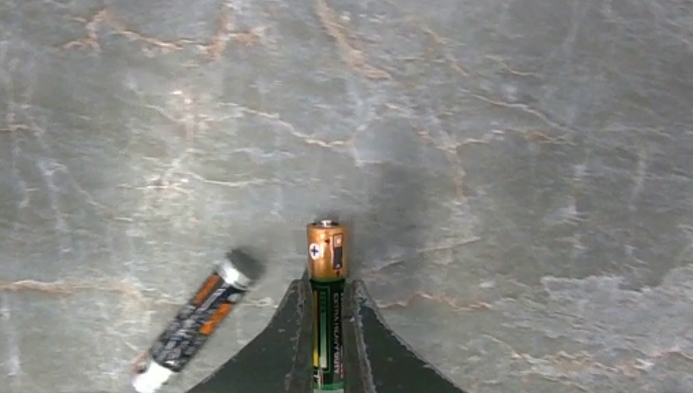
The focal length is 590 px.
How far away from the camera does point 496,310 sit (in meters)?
0.152

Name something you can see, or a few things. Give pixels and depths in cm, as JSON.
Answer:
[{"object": "battery", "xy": [329, 292], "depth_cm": 14.3}]

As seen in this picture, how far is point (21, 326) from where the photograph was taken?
155mm

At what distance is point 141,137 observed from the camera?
148mm

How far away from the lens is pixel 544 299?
0.498 ft

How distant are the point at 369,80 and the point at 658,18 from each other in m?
0.070

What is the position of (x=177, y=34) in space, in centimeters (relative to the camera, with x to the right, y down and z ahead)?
(-4.1, -3.9, 14.4)

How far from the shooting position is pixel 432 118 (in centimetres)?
14.6

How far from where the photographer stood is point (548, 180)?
14.8 centimetres

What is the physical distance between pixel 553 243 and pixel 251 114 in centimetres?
8.2

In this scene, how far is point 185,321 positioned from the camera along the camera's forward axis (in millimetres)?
147

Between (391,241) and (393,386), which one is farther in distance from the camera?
(391,241)

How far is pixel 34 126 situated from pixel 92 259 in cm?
3.6

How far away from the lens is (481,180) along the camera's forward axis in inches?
5.83

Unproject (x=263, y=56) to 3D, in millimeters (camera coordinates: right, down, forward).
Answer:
(-20, -34, 145)
